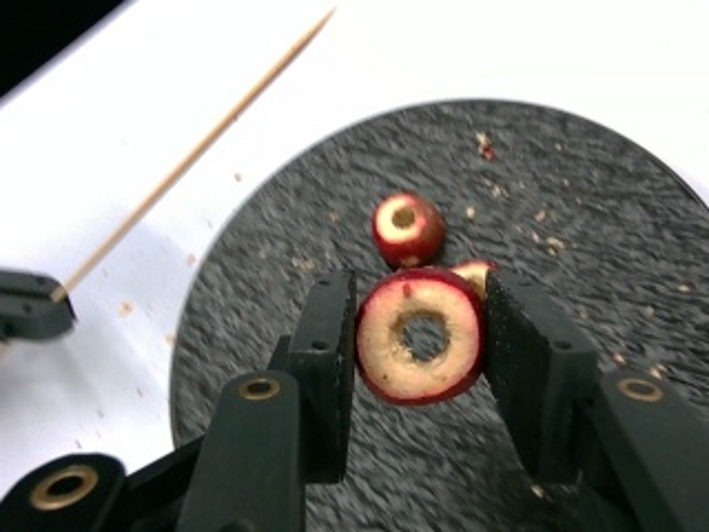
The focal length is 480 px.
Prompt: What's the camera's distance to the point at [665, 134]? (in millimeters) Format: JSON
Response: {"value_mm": 200}

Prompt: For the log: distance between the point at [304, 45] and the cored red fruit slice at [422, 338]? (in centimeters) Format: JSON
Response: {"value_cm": 22.2}

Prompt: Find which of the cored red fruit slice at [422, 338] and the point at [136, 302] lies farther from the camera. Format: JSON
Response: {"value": "point at [136, 302]"}

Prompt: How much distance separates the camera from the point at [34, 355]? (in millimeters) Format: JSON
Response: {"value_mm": 262}

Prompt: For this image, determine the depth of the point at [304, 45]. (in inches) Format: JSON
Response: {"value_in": 12.3}

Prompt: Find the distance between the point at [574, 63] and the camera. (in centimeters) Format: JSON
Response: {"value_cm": 23.4}

